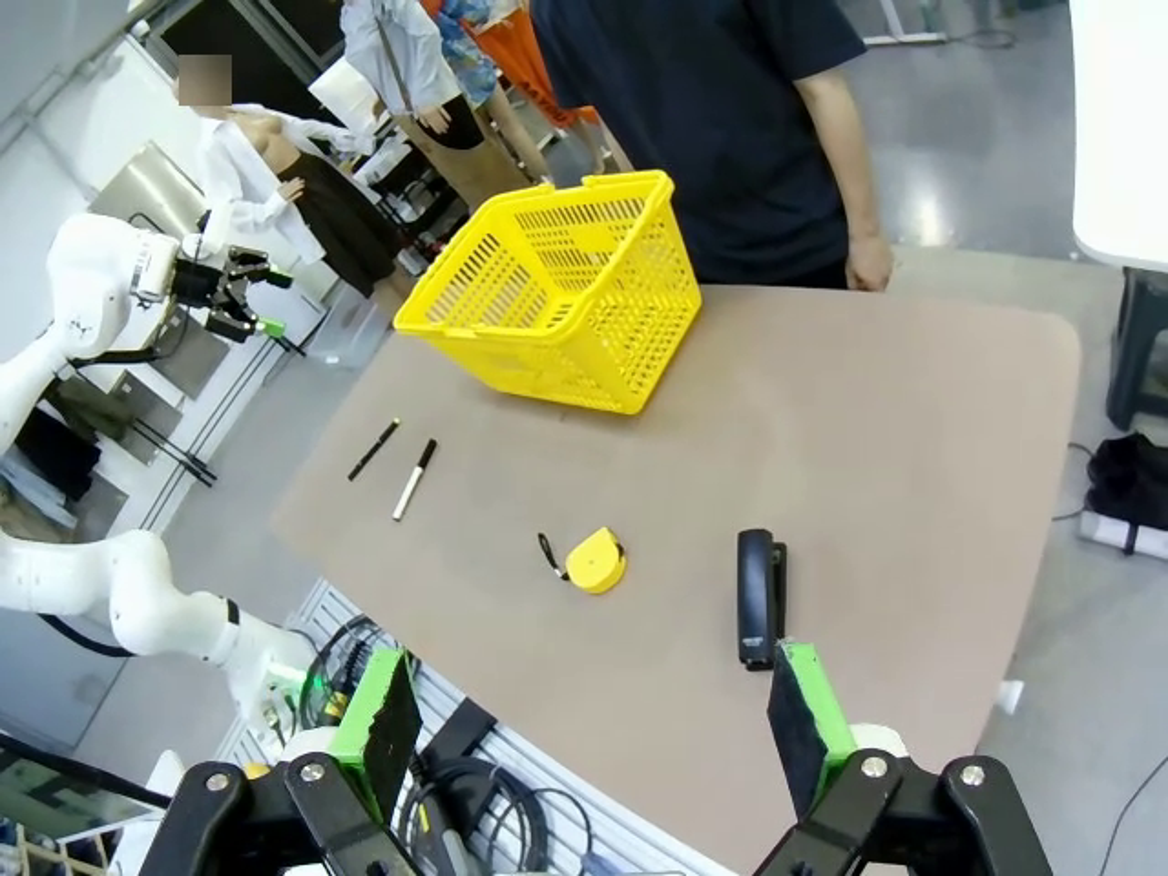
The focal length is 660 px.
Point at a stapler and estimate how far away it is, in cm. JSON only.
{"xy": [758, 592], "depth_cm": 52.6}
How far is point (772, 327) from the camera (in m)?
0.747
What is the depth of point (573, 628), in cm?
66.3
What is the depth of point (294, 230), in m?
2.159
